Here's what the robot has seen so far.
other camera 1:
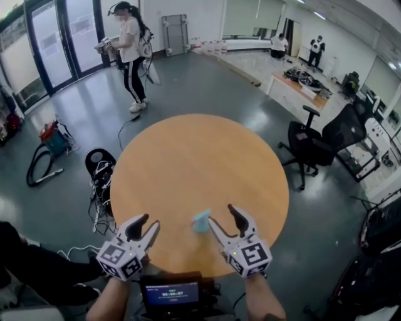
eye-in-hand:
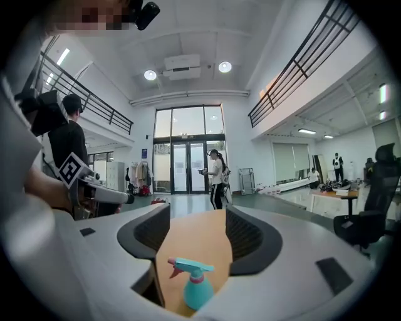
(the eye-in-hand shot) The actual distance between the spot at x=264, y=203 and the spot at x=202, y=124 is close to 13.0 feet.
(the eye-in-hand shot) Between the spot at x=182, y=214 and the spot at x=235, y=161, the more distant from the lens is the spot at x=235, y=161.
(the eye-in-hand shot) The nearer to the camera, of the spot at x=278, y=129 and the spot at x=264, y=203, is the spot at x=264, y=203.
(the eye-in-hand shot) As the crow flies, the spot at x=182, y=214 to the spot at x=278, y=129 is 15.0 feet.
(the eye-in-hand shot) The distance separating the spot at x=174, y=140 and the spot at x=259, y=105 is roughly 12.9 feet.
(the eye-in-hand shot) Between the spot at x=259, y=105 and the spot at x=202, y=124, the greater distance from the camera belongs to the spot at x=202, y=124.
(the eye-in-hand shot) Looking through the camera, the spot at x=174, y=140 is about 13.8 feet away.
